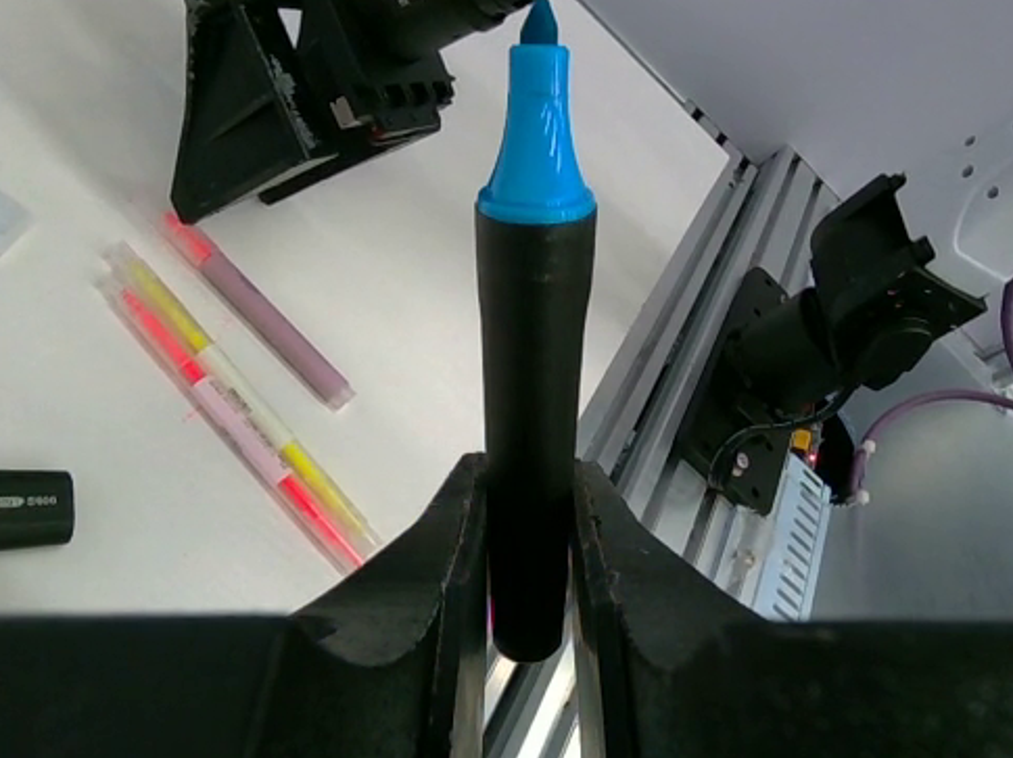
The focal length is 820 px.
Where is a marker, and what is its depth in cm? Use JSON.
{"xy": [195, 245], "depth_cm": 33.1}
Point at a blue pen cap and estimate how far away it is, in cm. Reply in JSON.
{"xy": [537, 191], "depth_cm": 10.3}
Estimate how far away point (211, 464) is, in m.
0.298
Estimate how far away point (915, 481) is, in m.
0.594
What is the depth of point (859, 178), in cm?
73.6
